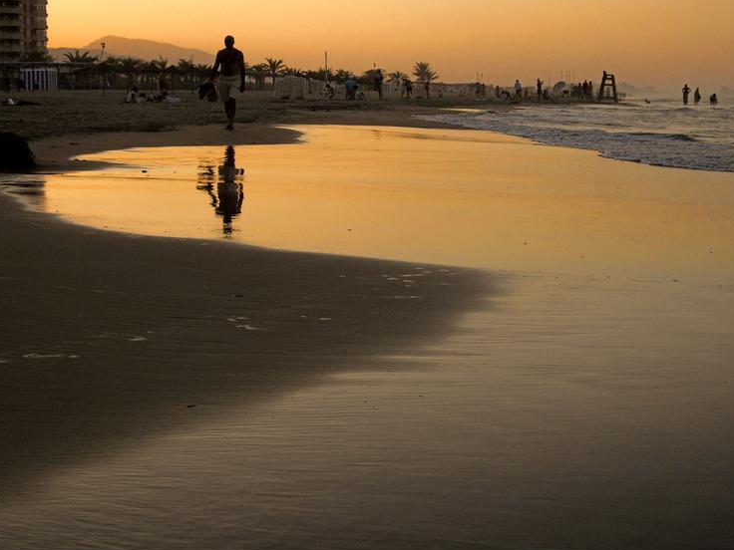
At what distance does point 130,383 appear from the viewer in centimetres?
366

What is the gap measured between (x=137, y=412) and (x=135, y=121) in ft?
74.6

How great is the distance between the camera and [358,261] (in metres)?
6.45

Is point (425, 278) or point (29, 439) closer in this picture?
point (29, 439)

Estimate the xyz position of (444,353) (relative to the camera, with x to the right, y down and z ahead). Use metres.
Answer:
(0.34, 0.34, 4.30)

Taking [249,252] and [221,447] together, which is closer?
[221,447]

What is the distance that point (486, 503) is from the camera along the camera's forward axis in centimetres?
261

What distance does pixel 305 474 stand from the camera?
2.81 meters

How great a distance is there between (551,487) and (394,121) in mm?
32914

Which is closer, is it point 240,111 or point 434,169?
point 434,169

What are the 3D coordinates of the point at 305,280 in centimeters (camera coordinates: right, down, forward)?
(-36, 3, 575)

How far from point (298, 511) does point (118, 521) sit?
447mm

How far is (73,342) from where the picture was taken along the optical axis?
13.7 ft

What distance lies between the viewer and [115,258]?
6170 millimetres

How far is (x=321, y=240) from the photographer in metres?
7.31

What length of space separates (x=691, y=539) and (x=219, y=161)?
12.2 meters

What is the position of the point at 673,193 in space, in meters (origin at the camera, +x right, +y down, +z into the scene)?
(3.63, -0.96, 11.57)

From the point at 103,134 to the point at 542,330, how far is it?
1675 cm

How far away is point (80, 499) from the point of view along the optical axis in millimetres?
2590

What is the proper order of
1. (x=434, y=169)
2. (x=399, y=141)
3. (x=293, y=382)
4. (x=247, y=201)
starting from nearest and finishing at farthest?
(x=293, y=382) < (x=247, y=201) < (x=434, y=169) < (x=399, y=141)

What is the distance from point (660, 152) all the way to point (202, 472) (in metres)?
18.4

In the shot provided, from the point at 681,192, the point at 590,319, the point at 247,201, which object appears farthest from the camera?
the point at 681,192

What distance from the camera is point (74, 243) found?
21.7 feet
